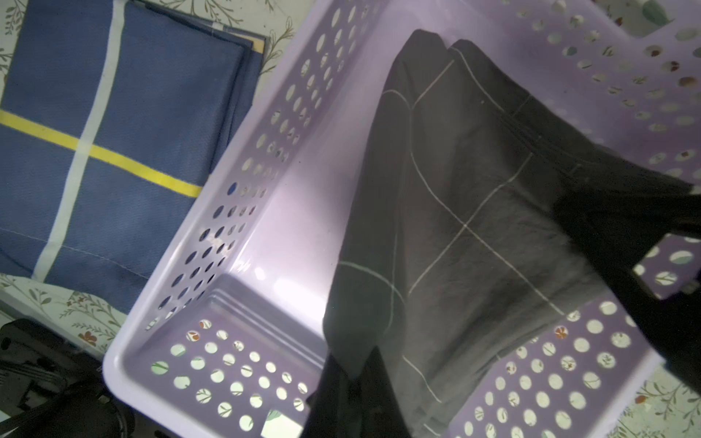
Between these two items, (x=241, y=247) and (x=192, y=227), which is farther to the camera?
(x=241, y=247)

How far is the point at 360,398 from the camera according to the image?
0.068 meters

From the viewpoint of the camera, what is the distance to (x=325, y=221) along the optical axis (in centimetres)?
20.5

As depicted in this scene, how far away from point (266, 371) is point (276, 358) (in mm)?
17

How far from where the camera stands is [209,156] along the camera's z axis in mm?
190

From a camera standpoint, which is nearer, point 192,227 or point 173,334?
point 192,227

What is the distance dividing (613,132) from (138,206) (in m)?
0.394

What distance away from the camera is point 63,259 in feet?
0.615

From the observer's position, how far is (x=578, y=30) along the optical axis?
0.174 m

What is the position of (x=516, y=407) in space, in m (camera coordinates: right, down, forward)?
(0.124, 0.132, 0.182)

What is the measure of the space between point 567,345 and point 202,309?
0.276 meters

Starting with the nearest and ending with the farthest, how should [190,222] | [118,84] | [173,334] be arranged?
[190,222]
[173,334]
[118,84]

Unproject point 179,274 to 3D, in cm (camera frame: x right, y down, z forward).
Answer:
(-9.8, 3.0, 14.1)

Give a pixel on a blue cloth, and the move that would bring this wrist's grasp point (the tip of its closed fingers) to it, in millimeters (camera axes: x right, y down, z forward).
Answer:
(114, 146), offset (-181, -103, 93)

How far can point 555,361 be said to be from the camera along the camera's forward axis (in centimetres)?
17.6

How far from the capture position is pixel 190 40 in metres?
0.179

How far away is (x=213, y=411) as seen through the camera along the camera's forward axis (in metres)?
0.144

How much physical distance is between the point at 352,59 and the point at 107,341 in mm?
302
